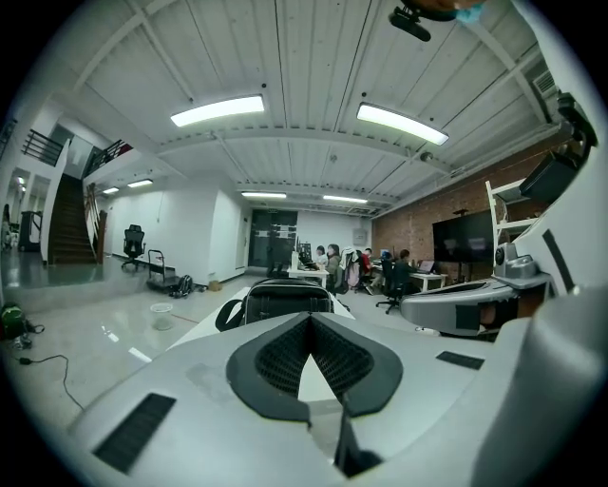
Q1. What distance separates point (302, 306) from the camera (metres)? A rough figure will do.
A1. ~0.39 metres

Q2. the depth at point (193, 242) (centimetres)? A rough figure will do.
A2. ~284 centimetres

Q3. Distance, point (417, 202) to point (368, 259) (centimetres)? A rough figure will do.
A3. ~198 centimetres

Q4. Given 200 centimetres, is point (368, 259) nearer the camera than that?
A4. no

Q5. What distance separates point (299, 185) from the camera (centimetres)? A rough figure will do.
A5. ~383 centimetres

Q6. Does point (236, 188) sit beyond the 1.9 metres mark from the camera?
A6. yes

